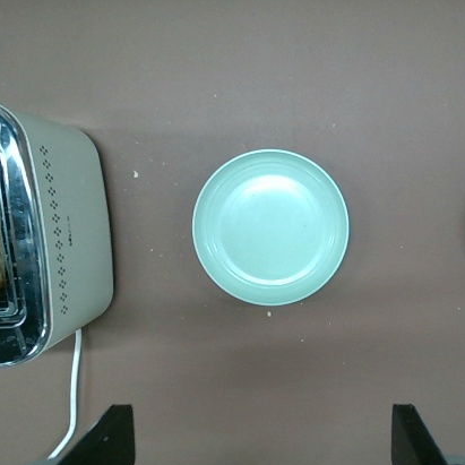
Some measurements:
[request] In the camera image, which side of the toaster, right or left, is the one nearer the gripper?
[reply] Right
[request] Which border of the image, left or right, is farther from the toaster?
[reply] Right
